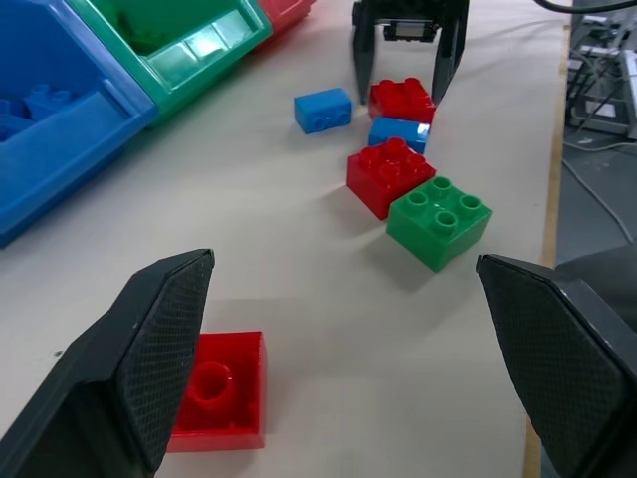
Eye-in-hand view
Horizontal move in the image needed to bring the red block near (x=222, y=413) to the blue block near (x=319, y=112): right.
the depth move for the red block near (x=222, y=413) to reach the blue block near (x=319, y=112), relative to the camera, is farther
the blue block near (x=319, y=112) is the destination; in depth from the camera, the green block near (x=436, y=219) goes farther
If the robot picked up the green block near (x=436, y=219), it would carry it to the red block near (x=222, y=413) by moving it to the left in the frame.
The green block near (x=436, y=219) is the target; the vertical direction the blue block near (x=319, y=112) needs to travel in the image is down.
